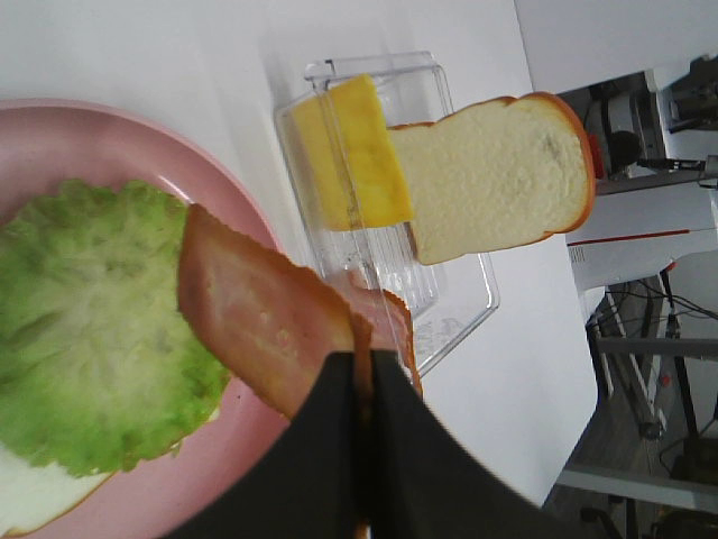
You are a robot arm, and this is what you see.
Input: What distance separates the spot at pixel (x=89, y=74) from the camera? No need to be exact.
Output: 0.26 metres
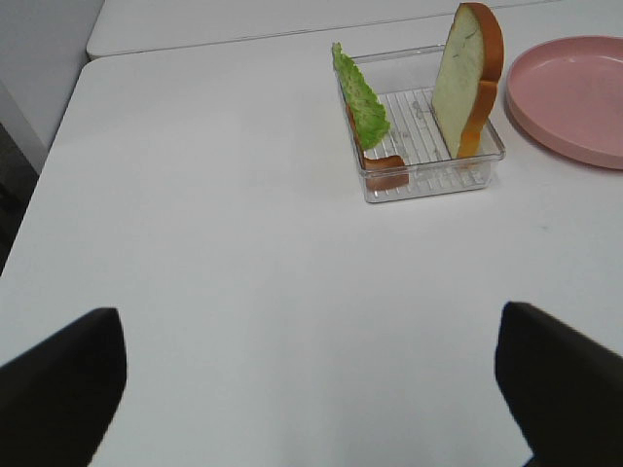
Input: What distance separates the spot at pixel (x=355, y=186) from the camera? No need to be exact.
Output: 0.49 metres
